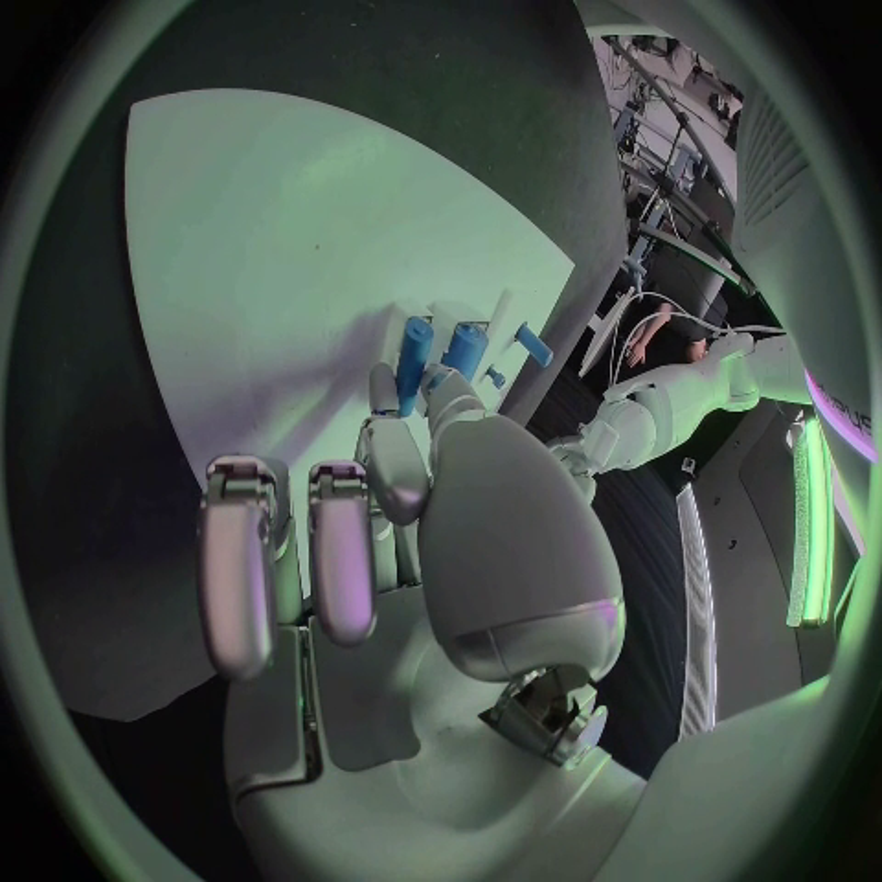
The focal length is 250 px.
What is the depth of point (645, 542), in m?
1.483
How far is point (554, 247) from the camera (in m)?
0.208
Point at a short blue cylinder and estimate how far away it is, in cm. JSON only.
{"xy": [469, 340], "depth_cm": 14.8}
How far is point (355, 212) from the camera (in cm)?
8.0
